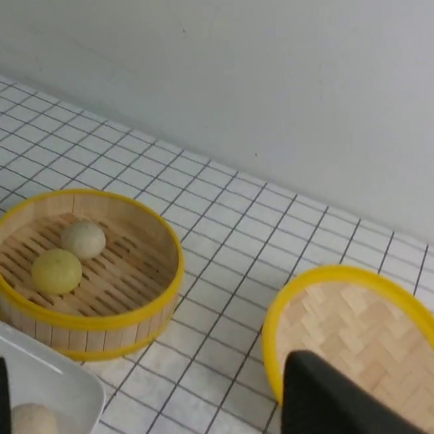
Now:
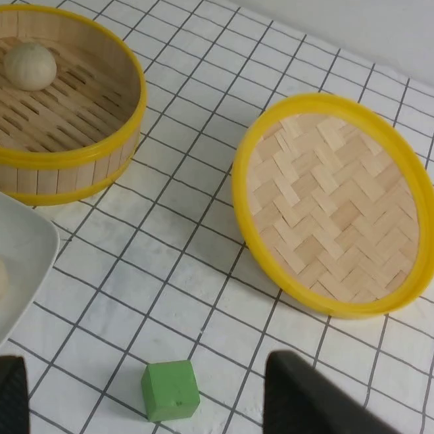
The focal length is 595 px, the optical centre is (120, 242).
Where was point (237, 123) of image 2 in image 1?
[266, 286]
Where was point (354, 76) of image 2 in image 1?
[375, 243]
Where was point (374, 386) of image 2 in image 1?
out of view
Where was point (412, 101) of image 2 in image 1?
[432, 266]
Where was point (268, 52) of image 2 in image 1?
[294, 222]
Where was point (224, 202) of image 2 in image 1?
[257, 360]
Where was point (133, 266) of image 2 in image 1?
[173, 421]
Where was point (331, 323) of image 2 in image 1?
out of view
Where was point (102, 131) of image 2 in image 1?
[144, 294]
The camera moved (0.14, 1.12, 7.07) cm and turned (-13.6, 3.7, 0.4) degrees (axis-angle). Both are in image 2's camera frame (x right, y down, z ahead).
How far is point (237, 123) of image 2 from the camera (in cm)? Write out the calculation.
Match in image 1: (266, 286)
Lens distortion: small
Without the rotation = (266, 286) rotated by (13.6, -3.7, -0.4) degrees = (227, 143)
Parallax in y = 143 − 123 = 20 px
Pixels from centre = 143 − 242 = -99 px
Depth = (focal length × move down − pixels from centre × move ahead) / parallax = (595 × 1.12 − (-99) × 7.07) / 20 = (666.4 − (-699.93)) / 20 = 1366.33 / 20 = 68.3 cm
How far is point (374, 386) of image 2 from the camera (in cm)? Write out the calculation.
Match in image 1: out of view, so can't triangulate
Depth ≈ 51.0 cm
